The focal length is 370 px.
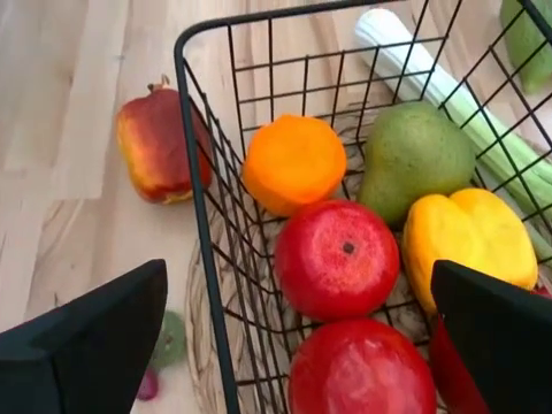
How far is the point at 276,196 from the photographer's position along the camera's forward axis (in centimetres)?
25.4

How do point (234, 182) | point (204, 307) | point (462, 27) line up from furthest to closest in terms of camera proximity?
point (462, 27) > point (234, 182) > point (204, 307)

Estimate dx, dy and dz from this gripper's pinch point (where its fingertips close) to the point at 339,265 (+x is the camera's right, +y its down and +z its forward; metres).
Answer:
(0.027, 0.014, 0.102)

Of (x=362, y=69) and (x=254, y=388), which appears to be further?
(x=362, y=69)

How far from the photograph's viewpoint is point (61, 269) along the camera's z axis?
28.9 centimetres

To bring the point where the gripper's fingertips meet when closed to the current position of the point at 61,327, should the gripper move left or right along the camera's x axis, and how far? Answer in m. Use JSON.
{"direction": "left", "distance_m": 0.046}

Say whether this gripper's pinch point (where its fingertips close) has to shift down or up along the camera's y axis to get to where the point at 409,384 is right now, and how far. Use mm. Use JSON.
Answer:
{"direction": "down", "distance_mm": 69}

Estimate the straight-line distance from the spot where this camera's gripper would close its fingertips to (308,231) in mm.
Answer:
111

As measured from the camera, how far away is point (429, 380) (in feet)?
0.636

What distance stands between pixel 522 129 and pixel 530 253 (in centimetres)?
19.1

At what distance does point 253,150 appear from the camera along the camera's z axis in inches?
10.13

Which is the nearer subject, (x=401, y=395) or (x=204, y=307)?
(x=401, y=395)

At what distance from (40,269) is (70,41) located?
0.250 metres

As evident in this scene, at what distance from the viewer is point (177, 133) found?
27.0 cm

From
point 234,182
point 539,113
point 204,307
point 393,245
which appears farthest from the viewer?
point 539,113

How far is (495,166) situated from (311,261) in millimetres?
166

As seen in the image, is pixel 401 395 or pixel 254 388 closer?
pixel 401 395

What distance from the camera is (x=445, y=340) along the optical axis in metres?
0.216

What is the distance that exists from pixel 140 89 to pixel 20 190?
0.144 meters

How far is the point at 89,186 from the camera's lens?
12.61 inches

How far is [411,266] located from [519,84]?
0.268 m

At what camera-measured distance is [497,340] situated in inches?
3.21

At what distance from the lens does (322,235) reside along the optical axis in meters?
0.217

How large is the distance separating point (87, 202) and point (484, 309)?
0.311 m

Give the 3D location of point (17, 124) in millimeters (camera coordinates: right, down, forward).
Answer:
(-245, -78, 345)

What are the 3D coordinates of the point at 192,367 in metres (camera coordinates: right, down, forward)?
(-0.058, 0.112, 0.256)

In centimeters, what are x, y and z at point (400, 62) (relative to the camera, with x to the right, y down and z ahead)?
(11.1, -12.8, 33.1)
